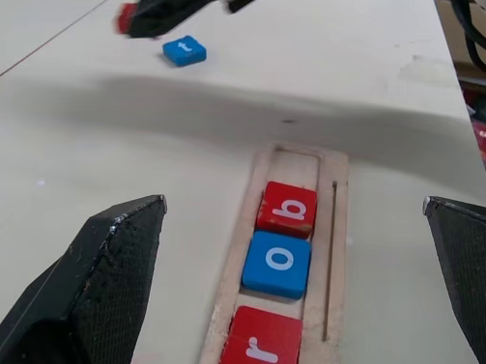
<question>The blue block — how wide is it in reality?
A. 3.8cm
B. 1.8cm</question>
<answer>A</answer>
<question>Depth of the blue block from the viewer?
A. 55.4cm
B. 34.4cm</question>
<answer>B</answer>
